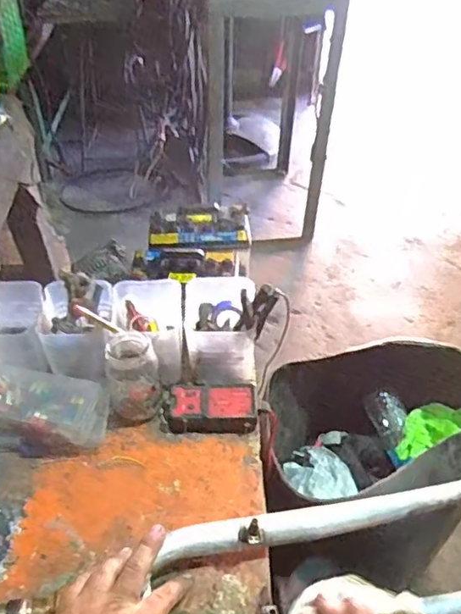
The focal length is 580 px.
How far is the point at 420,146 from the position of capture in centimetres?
230.6

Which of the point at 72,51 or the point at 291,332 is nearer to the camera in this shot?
the point at 291,332

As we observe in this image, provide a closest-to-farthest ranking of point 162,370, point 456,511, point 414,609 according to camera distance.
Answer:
1. point 414,609
2. point 162,370
3. point 456,511

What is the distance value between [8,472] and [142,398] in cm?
17.6

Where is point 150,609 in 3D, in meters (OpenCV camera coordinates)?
(-0.070, 0.265, 0.467)

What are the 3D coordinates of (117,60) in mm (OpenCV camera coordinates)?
(-378, -794, 2057)

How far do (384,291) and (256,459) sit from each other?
3.576 feet

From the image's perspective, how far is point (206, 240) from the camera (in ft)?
4.883

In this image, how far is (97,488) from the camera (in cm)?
62.2

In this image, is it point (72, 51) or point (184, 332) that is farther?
point (72, 51)

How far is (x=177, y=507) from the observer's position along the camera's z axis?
60.6 cm

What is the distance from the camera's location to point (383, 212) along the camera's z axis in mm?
1993

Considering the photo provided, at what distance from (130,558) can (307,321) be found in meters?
1.111

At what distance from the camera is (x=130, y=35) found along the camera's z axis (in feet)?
6.486

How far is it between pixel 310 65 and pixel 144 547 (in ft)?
6.911

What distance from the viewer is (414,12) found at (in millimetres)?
2343

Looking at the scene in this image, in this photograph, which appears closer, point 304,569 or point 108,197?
point 304,569

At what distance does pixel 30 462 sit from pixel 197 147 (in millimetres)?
1495

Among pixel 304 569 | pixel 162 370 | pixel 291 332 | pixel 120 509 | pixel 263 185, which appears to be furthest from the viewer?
pixel 263 185

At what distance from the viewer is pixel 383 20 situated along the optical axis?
7.713 feet

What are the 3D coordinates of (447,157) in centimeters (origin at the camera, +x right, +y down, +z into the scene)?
(79.6, -53.4, 229.0)

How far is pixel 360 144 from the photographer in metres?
2.293

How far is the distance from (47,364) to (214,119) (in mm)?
1048
